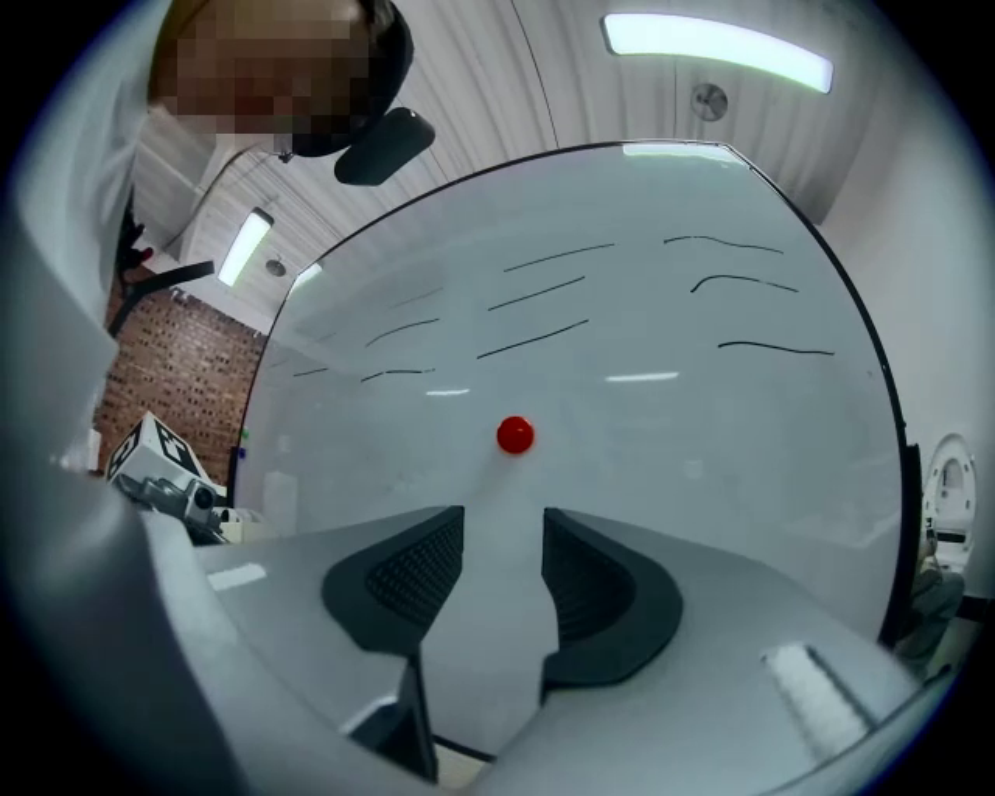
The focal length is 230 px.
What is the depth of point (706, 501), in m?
0.113
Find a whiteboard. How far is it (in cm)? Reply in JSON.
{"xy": [700, 450], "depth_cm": 12.4}
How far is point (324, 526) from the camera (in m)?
0.217
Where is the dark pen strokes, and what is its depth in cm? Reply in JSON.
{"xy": [535, 339], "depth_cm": 19.2}
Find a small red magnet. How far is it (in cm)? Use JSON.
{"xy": [516, 436], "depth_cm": 16.9}
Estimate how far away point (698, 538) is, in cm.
10.8
